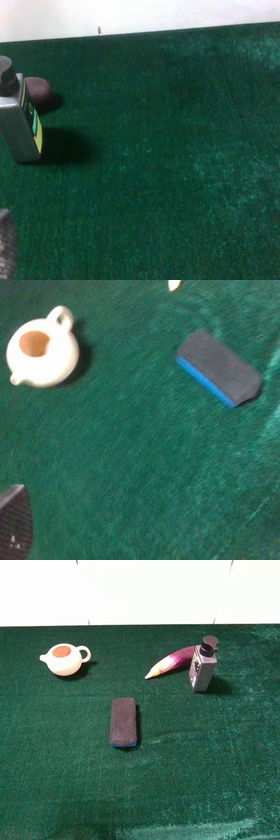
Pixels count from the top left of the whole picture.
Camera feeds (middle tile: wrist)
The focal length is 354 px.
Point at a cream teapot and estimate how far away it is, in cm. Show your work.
Location: (43, 350)
Endpoints: (6, 356), (76, 341)
Size in the image = sqrt((76 - 6)^2 + (356 - 341)^2) = 72 px
Physical size ≈ 9.3 cm
Depth = focal length * physical size / size in the image = 354 * 9.3 / 72 = 45.7 cm
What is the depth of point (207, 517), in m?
0.446
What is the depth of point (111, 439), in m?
0.483
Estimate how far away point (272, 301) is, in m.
0.524
